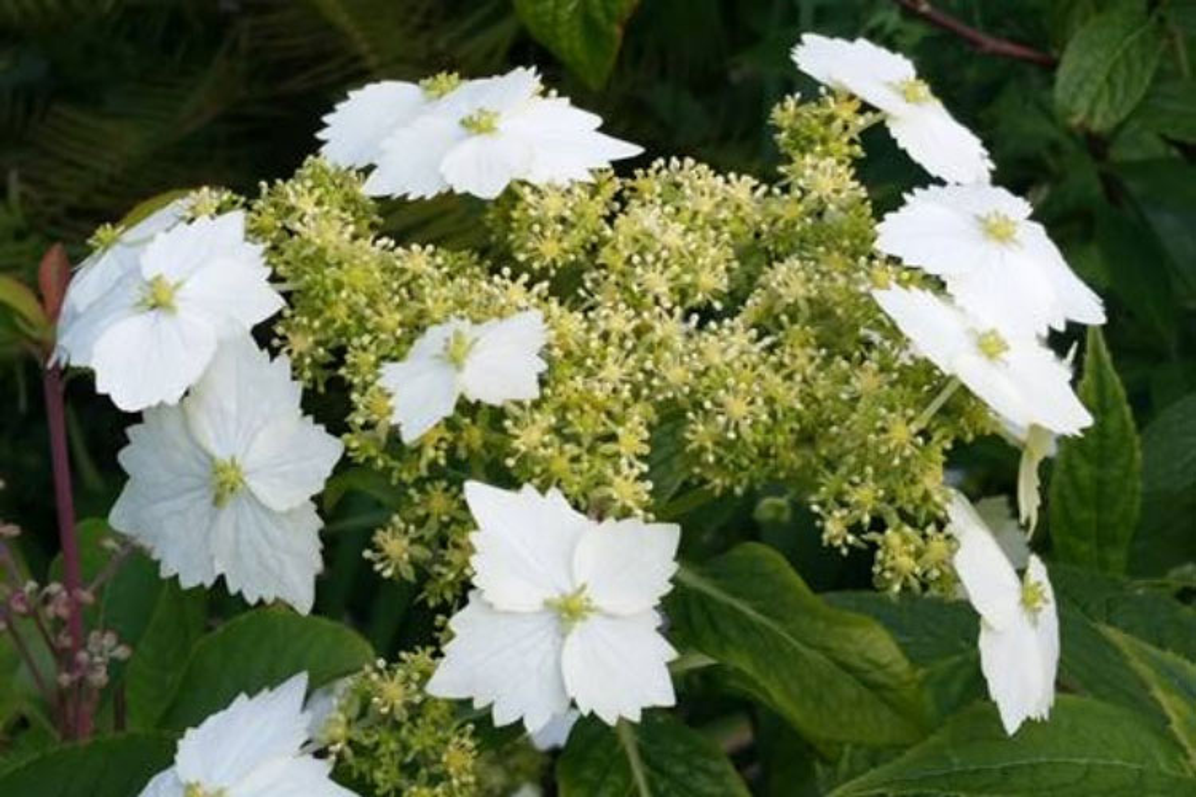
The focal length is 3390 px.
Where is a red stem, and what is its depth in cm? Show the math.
Pixel: (66, 525)
Edge pixels: (53, 365), (85, 735)
Size in the image = √((85 − 53)² + (735 − 365)²) = 371 px
Real size ≈ 6.0 cm
Depth = focal length × real size / size in the image = 3390 × 6.0 / 371 = 54.8 cm
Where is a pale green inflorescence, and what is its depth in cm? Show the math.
Pixel: (640, 351)
Edge pixels: (289, 313), (991, 421)
Size in the image = √((991 − 289)² + (421 − 313)²) = 710 px
Real size ≈ 10.8 cm
Depth = focal length × real size / size in the image = 3390 × 10.8 / 710 = 51.6 cm
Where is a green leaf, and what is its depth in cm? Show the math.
Pixel: (799, 649)
Edge pixels: (681, 573), (920, 732)
Size in the image = √((920 − 681)² + (732 − 573)²) = 287 px
Real size ≈ 4.4 cm
Depth = focal length × real size / size in the image = 3390 × 4.4 / 287 = 52.0 cm
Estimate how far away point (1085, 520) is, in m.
0.60
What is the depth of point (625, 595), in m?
0.49
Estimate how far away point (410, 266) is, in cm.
51.7
